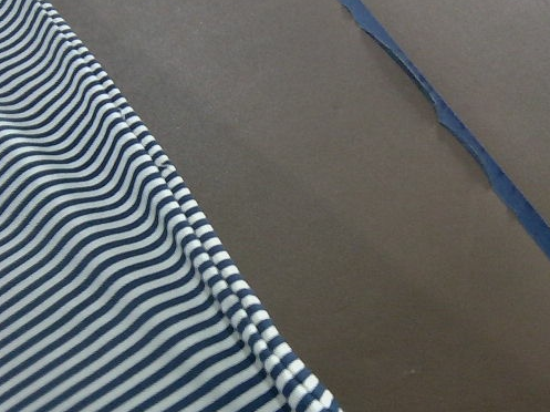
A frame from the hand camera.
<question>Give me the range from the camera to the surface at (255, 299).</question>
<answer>18.4 centimetres.</answer>
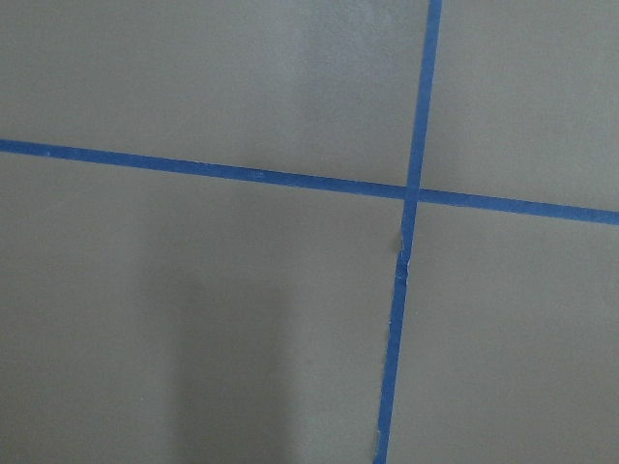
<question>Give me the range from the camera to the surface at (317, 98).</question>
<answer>35.0 centimetres.</answer>
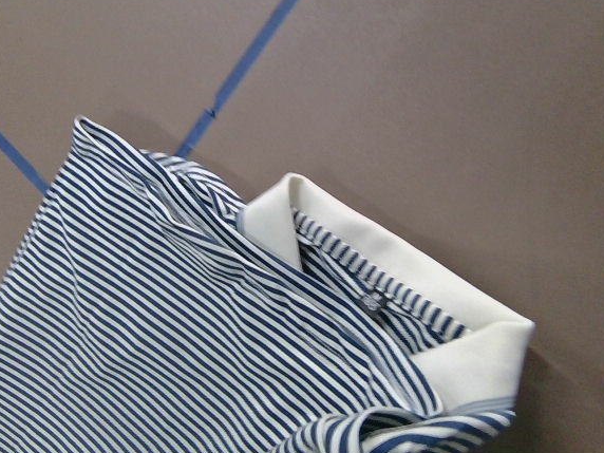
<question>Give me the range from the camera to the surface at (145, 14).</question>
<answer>36.4 centimetres.</answer>
